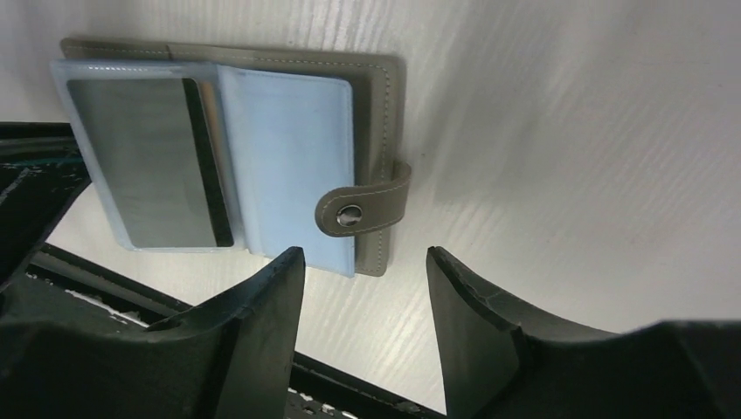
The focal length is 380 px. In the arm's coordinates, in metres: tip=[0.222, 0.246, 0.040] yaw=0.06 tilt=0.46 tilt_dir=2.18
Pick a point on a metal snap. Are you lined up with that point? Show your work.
Metal snap: at (350, 213)
Spot straight below the gripper: (383, 212)
Offset right in the image ≈ -0.004 m
Offset up in the image ≈ 0.021 m
Image right, in the arm's axes = (cos(yaw), sin(yaw)) = (cos(0.06), sin(0.06)) = (0.998, 0.060)
Image up, in the arm's axes = (-sin(yaw), cos(yaw)) = (-0.060, 0.998)
Move = offset right × image right + offset up × image up = -0.004 × (0.998, 0.060) + 0.021 × (-0.060, 0.998) = (-0.005, 0.021) m
Goal = tip + move = (0.222, 0.246) + (-0.005, 0.021) = (0.217, 0.267) m
Length of the move = √((-0.005)² + 0.021²) = 0.022 m
Lined up (within 0.02 m)? 0.022 ≥ 0.02, so no
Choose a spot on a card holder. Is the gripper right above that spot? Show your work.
Card holder: at (371, 72)
Spot straight below the gripper: (383, 212)
Offset right in the image ≈ -0.005 m
Offset up in the image ≈ 0.063 m
Image right, in the arm's axes = (cos(yaw), sin(yaw)) = (cos(0.06), sin(0.06)) = (0.998, 0.060)
Image up, in the arm's axes = (-sin(yaw), cos(yaw)) = (-0.060, 0.998)
Move = offset right × image right + offset up × image up = -0.005 × (0.998, 0.060) + 0.063 × (-0.060, 0.998) = (-0.009, 0.063) m
Goal = tip + move = (0.222, 0.246) + (-0.009, 0.063) = (0.213, 0.309) m
Length of the move = √((-0.009)² + 0.063²) = 0.064 m
Lined up (within 0.02 m)? 0.064 ≥ 0.02, so no
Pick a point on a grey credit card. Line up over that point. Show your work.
Grey credit card: at (142, 117)
Spot straight below the gripper: (383, 212)
Offset right in the image ≈ -0.104 m
Offset up in the image ≈ 0.044 m
Image right, in the arm's axes = (cos(yaw), sin(yaw)) = (cos(0.06), sin(0.06)) = (0.998, 0.060)
Image up, in the arm's axes = (-sin(yaw), cos(yaw)) = (-0.060, 0.998)
Move = offset right × image right + offset up × image up = -0.104 × (0.998, 0.060) + 0.044 × (-0.060, 0.998) = (-0.106, 0.038) m
Goal = tip + move = (0.222, 0.246) + (-0.106, 0.038) = (0.116, 0.284) m
Length of the move = √((-0.106)² + 0.038²) = 0.113 m
Lined up before moving (within 0.02 m)? 0.113 ≥ 0.02, so no
